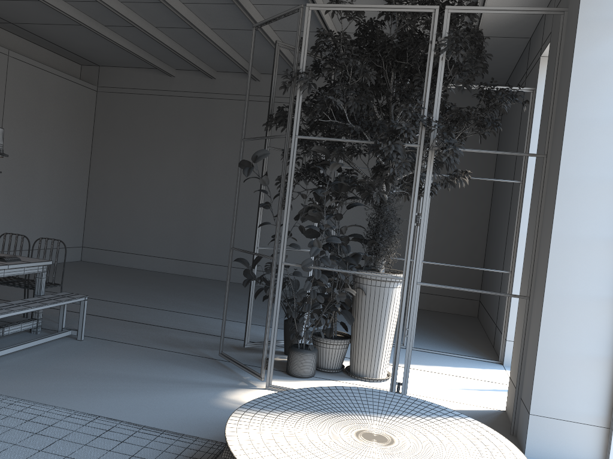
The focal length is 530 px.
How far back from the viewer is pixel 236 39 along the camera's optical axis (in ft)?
28.7

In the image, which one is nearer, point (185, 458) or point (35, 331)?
point (185, 458)

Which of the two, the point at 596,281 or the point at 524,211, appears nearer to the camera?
the point at 596,281

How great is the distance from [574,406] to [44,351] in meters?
4.64

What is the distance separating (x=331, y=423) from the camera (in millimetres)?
3153

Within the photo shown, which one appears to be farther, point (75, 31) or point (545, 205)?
point (75, 31)

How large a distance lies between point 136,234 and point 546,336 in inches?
370

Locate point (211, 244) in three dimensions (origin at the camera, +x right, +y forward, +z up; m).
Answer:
(-1.98, 11.10, -0.31)

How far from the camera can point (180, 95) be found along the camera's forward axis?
11.2m

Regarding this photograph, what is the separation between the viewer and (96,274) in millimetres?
10100

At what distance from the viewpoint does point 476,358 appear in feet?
21.7

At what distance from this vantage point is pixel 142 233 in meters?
11.5

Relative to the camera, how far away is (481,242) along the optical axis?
32.4ft

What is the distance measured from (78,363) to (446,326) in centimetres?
582

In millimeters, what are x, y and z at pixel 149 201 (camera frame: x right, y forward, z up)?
(-3365, 11413, 598)

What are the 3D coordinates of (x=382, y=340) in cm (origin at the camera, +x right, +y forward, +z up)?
(76, 527, -111)

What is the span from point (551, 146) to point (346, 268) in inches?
80.8

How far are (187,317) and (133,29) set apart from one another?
195 inches

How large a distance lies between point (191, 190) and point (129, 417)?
25.5 feet

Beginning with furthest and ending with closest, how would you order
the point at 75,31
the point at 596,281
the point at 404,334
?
the point at 75,31 → the point at 404,334 → the point at 596,281

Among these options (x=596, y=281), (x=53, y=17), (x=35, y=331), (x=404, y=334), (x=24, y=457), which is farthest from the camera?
(x=53, y=17)

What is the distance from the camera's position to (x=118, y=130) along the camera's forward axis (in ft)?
38.0

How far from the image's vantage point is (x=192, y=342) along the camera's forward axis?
6.02m
